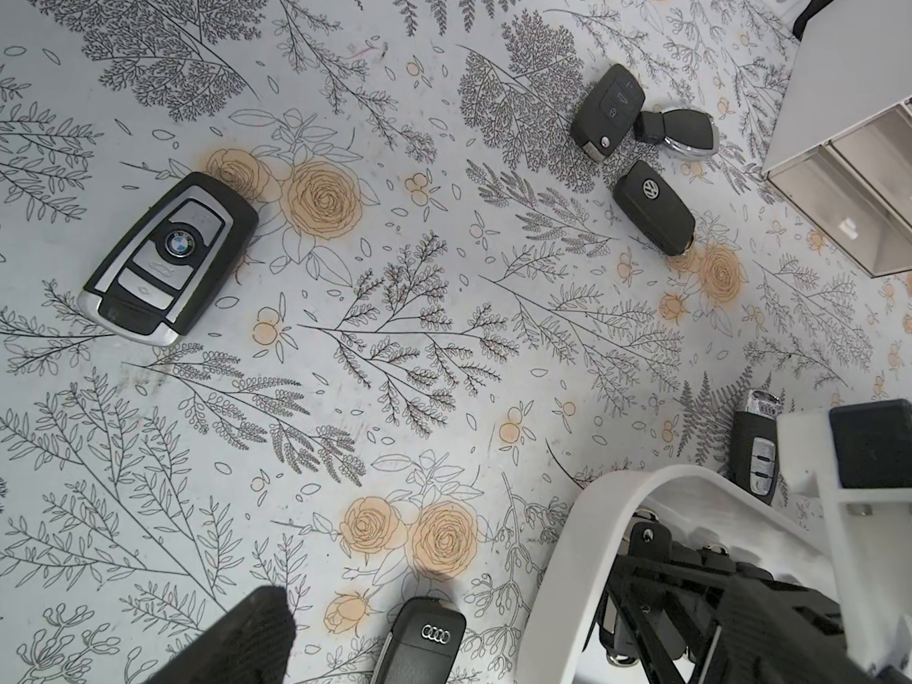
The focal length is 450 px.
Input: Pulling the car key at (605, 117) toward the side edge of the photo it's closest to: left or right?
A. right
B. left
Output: A. right
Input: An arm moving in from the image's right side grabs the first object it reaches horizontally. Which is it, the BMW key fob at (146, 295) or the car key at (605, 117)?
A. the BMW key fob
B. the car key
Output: B. the car key
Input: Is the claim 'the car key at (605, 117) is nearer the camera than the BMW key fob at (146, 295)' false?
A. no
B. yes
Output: B. yes
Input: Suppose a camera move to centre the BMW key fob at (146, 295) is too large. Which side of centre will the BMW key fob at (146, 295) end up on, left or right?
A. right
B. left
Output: A. right
